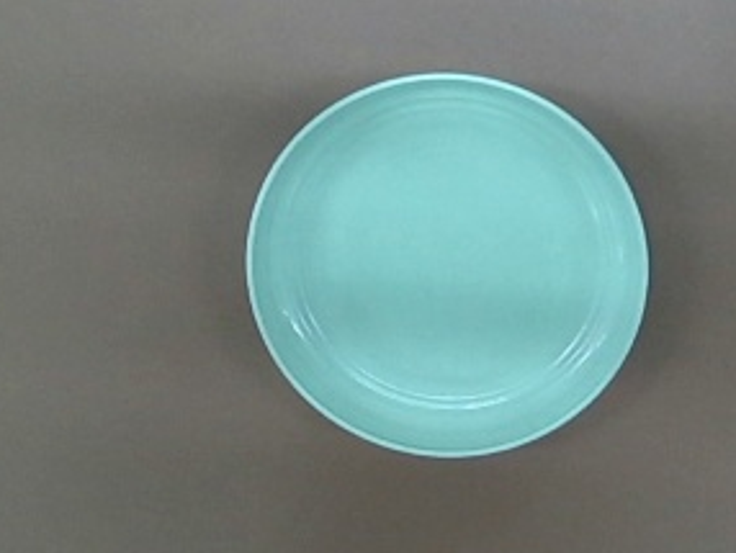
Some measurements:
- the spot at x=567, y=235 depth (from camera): 49.6 centimeters
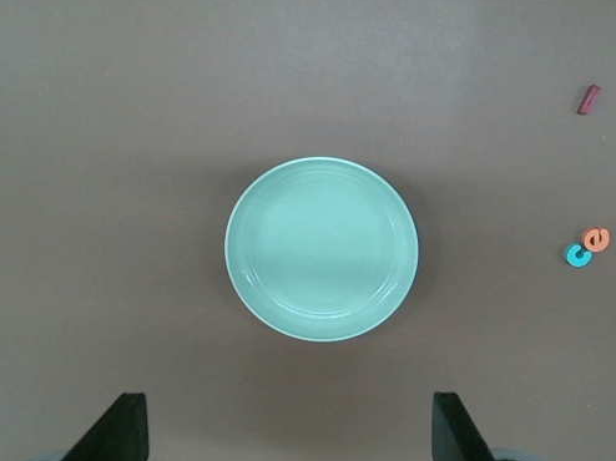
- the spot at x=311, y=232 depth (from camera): 51.1 centimeters
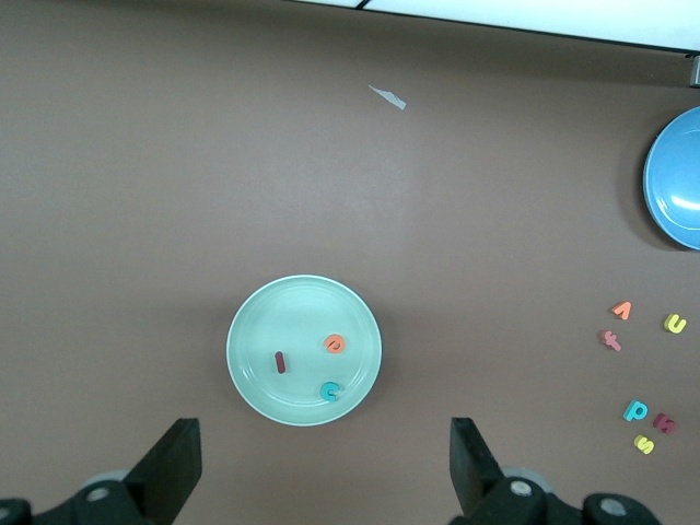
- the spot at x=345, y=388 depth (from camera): 56.6 centimeters
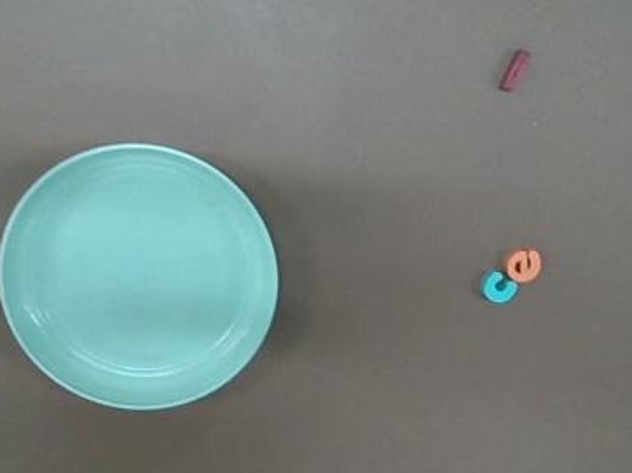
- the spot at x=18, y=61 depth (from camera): 44.5 centimeters
